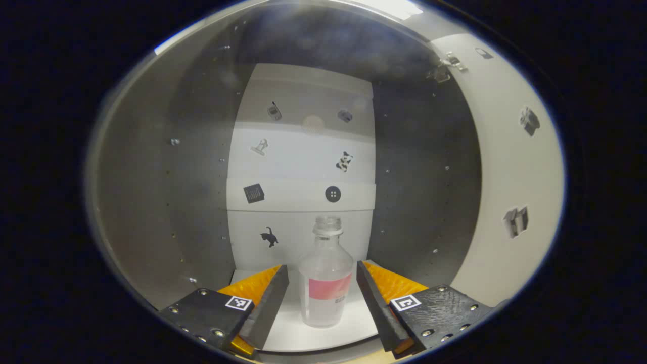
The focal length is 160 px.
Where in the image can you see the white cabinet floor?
[298, 336]

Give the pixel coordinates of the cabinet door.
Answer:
(511, 172)

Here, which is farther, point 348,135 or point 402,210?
point 348,135

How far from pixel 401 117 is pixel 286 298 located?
1.650 ft

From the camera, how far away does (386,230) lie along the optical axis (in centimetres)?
35.6

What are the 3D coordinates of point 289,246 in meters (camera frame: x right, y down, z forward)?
(-0.079, 0.165, 0.343)

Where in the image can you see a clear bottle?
(326,283)

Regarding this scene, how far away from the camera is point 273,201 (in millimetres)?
335

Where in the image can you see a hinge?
(443, 64)

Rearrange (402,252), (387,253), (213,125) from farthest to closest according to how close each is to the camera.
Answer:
1. (387,253)
2. (402,252)
3. (213,125)

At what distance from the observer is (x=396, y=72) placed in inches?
11.76

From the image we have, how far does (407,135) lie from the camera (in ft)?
1.005

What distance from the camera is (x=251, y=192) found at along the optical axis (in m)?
0.320

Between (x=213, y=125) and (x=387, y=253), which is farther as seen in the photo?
(x=387, y=253)

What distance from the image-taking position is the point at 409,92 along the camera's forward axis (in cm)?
27.9

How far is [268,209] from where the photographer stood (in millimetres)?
330

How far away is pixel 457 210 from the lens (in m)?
0.188

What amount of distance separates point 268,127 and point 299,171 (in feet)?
0.455

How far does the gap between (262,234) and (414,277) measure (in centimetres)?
34.8

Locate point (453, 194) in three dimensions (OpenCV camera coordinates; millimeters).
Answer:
(211, 20, 200)

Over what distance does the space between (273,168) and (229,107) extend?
0.181 meters
